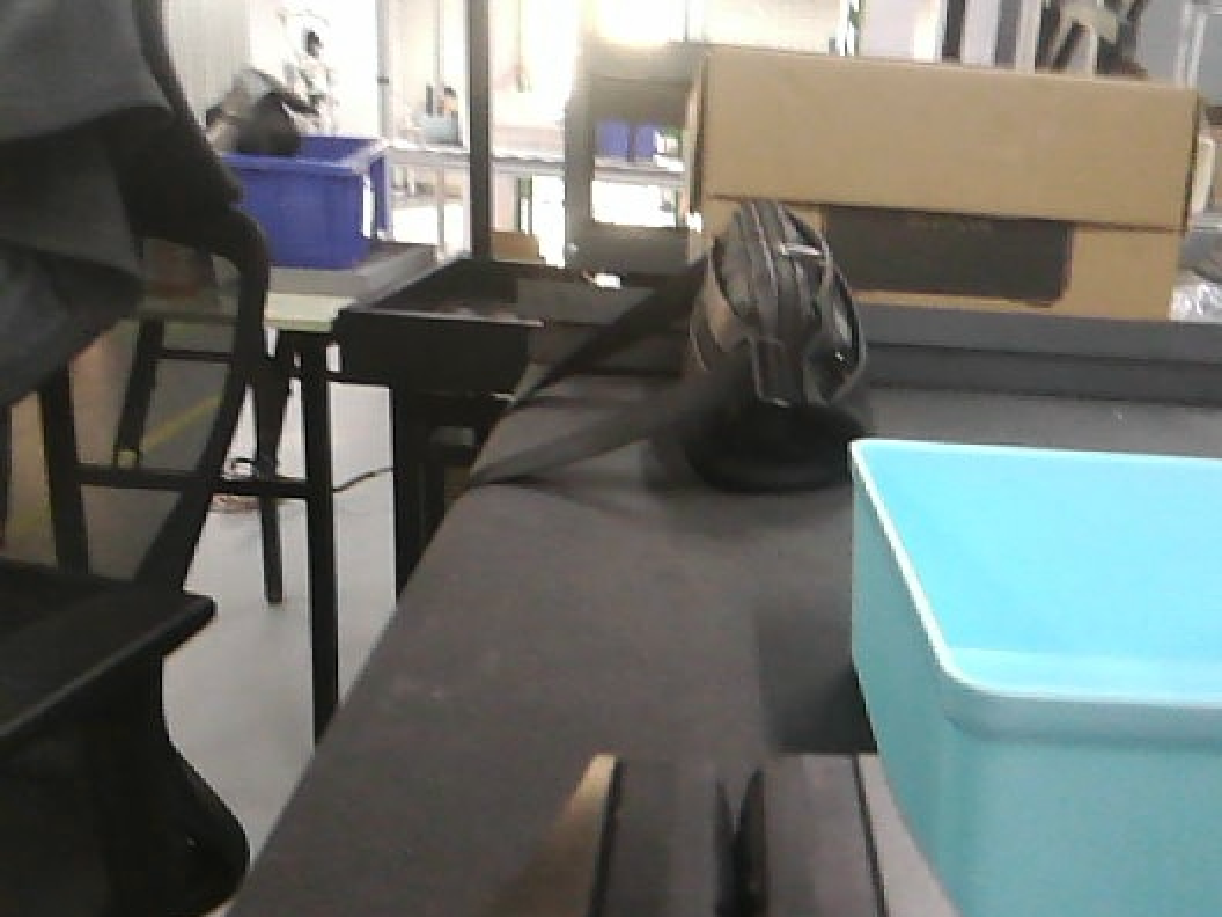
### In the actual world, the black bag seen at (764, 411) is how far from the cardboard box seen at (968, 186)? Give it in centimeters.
47.6 cm

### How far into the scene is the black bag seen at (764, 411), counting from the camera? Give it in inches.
28.8 in

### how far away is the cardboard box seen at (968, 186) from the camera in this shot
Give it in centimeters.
108.7 cm

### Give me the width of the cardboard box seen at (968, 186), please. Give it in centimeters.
21.4 cm

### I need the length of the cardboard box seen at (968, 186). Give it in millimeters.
472 mm

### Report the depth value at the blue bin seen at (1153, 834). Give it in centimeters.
31.2 cm

